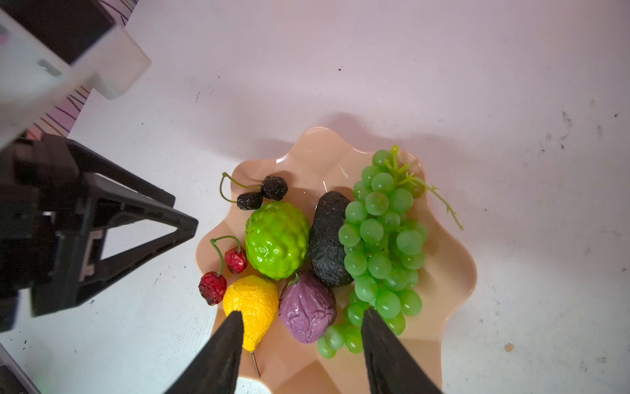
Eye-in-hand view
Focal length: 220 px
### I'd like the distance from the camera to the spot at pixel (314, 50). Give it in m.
0.344 m.

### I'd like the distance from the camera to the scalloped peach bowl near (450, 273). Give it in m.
0.182 m.

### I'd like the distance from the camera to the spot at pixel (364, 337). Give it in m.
0.094 m.

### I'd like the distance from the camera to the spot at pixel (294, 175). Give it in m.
0.264 m.

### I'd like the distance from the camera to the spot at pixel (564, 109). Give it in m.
0.232 m.

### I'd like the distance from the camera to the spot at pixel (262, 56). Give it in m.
0.373 m.

